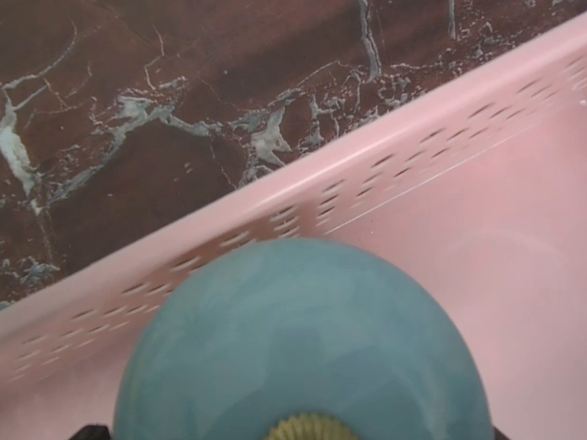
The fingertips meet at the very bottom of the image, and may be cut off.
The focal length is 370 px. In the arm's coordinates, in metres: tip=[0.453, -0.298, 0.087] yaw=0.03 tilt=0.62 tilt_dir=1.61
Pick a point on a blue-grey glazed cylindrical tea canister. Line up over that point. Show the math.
Blue-grey glazed cylindrical tea canister: pixel (301, 359)
Spot straight below the gripper: (286, 438)
Error right in the picture ≈ 0.004 m
Error up in the picture ≈ 0.023 m
Picture right, in the arm's axes = (cos(yaw), sin(yaw)) = (cos(0.03), sin(0.03)) = (1.000, 0.030)
Picture up, in the arm's axes = (-sin(yaw), cos(yaw)) = (-0.030, 1.000)
Move = error right × picture right + error up × picture up = 0.004 × (1.000, 0.030) + 0.023 × (-0.030, 1.000) = (0.003, 0.023) m
Target = tip + move = (0.453, -0.298) + (0.003, 0.023) = (0.456, -0.275) m
Distance to move = √(0.003² + 0.023²) = 0.023 m
Lined up already (within 0.02 m)? 0.023 ≥ 0.02, so no
